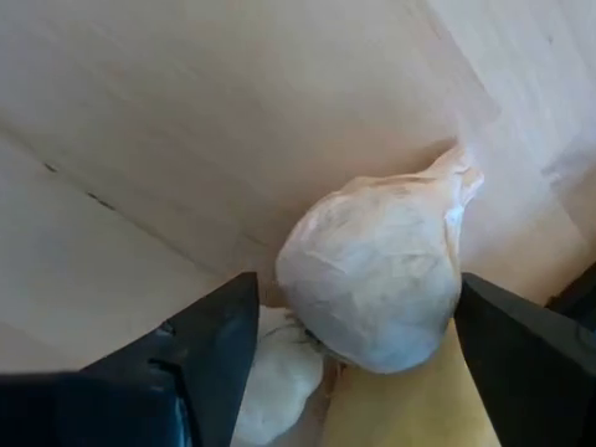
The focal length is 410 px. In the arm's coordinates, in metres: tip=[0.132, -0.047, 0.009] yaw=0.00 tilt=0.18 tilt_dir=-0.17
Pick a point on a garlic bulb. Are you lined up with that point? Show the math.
Garlic bulb: pixel (375, 286)
Where the gripper would land: (363, 290)
Error right in the picture ≈ -0.002 m
Error up in the picture ≈ 0.012 m
Picture right, in the arm's axes = (cos(yaw), sin(yaw)) = (cos(0.00), sin(0.00)) = (1.000, 0.000)
Picture up, in the arm's axes = (-sin(yaw), cos(yaw)) = (0.000, 1.000)
Move = error right × picture right + error up × picture up = -0.002 × (1.000, 0.000) + 0.012 × (0.000, 1.000) = (-0.002, 0.012) m
Target = tip + move = (0.132, -0.047) + (-0.002, 0.012) = (0.130, -0.035) m
Length of the move = √((-0.002)² + 0.012²) = 0.012 m
Lined up (within 0.02 m)? 0.012 < 0.02, so yes
